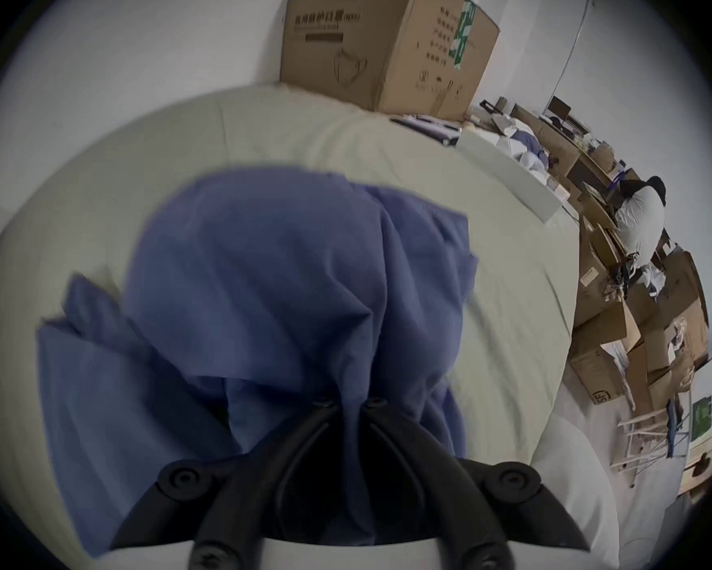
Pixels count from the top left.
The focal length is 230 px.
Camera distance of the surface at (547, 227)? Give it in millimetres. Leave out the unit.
351
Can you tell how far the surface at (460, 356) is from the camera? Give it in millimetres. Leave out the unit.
159
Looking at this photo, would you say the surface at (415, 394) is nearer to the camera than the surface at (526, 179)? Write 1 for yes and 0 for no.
1
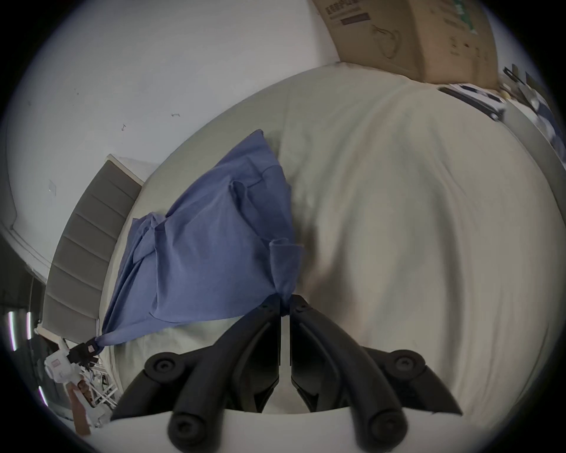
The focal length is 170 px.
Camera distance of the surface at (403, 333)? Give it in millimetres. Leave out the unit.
81
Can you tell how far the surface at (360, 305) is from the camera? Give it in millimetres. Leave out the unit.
105
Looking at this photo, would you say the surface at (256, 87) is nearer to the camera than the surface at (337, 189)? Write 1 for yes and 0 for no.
0
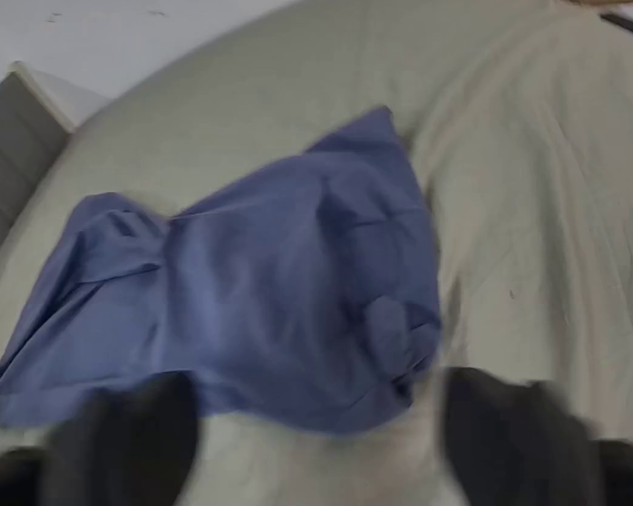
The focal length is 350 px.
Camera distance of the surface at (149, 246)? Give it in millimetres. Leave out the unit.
325
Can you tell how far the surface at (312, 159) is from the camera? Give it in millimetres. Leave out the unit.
303
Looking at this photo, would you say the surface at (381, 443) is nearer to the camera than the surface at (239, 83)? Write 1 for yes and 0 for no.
1
